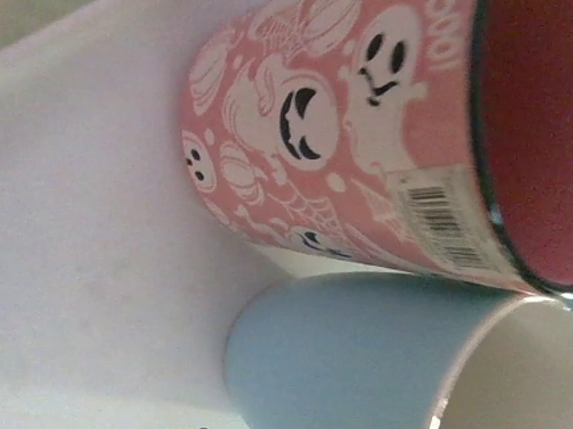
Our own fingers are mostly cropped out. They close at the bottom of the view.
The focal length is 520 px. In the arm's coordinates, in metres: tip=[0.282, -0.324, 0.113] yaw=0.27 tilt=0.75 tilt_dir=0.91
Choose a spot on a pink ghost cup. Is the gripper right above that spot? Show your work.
Pink ghost cup: pixel (327, 113)
Going straight down, the gripper lands at: (121, 326)
Offset right in the picture ≈ 0.018 m
Offset up in the picture ≈ 0.059 m
Picture right, in the arm's axes = (cos(yaw), sin(yaw)) = (cos(0.27), sin(0.27)) = (0.964, 0.267)
Picture up, in the arm's axes = (-sin(yaw), cos(yaw)) = (-0.267, 0.964)
Move = offset right × picture right + offset up × picture up = 0.018 × (0.964, 0.267) + 0.059 × (-0.267, 0.964) = (0.002, 0.062) m
New position = tip + move = (0.282, -0.324) + (0.002, 0.062) = (0.284, -0.262) m
Distance to move = √(0.002² + 0.062²) = 0.062 m
Lined up (within 0.02 m)? 0.062 ≥ 0.02, so no
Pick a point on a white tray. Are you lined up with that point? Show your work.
White tray: pixel (23, 275)
Going straight down, the gripper lands at: (121, 326)
Offset right in the picture ≈ -0.029 m
Offset up in the picture ≈ 0.019 m
Picture right, in the arm's axes = (cos(yaw), sin(yaw)) = (cos(0.27), sin(0.27)) = (0.964, 0.267)
Picture up, in the arm's axes = (-sin(yaw), cos(yaw)) = (-0.267, 0.964)
Move = offset right × picture right + offset up × picture up = -0.029 × (0.964, 0.267) + 0.019 × (-0.267, 0.964) = (-0.033, 0.011) m
New position = tip + move = (0.282, -0.324) + (-0.033, 0.011) = (0.249, -0.313) m
Distance to move = √((-0.033)² + 0.011²) = 0.035 m
Lined up (within 0.02 m)? 0.035 ≥ 0.02, so no
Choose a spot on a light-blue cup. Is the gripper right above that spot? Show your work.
Light-blue cup: pixel (355, 380)
Going straight down, the gripper lands at: (121, 326)
Offset right in the picture ≈ 0.035 m
Offset up in the picture ≈ -0.005 m
Picture right, in the arm's axes = (cos(yaw), sin(yaw)) = (cos(0.27), sin(0.27)) = (0.964, 0.267)
Picture up, in the arm's axes = (-sin(yaw), cos(yaw)) = (-0.267, 0.964)
Move = offset right × picture right + offset up × picture up = 0.035 × (0.964, 0.267) + (-0.005) × (-0.267, 0.964) = (0.035, 0.005) m
New position = tip + move = (0.282, -0.324) + (0.035, 0.005) = (0.317, -0.319) m
Distance to move = √(0.035² + 0.005²) = 0.035 m
Lined up (within 0.02 m)? 0.035 ≥ 0.02, so no
